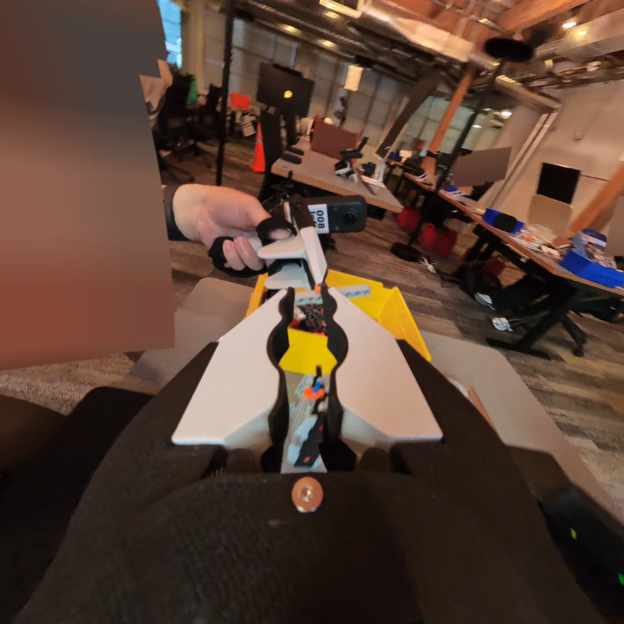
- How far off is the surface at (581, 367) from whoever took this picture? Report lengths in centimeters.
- Depth: 226.3 centimeters.
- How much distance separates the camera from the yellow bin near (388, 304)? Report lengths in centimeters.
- It's 57.6 centimeters away.
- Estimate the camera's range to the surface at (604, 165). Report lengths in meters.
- The camera is 4.374 meters from the surface at (604, 165).
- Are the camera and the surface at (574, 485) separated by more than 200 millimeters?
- yes
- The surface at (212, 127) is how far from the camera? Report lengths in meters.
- The surface at (212, 127) sits about 4.012 meters away.
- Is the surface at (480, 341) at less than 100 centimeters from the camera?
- no
